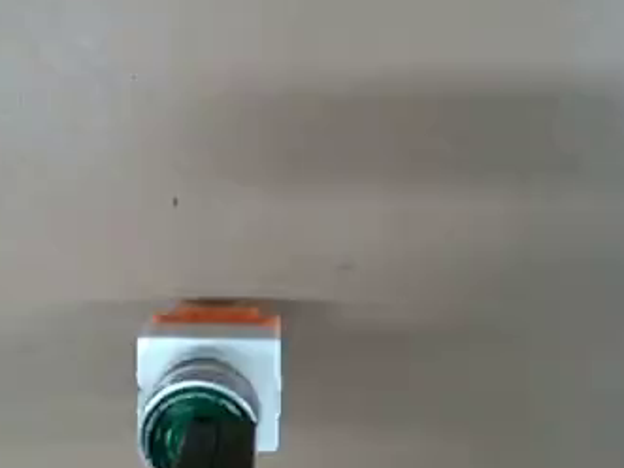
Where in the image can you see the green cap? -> (206, 399)
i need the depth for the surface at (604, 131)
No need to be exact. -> 22cm
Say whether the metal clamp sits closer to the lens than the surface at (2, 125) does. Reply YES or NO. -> not in frame
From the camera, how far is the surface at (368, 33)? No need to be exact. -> 21cm
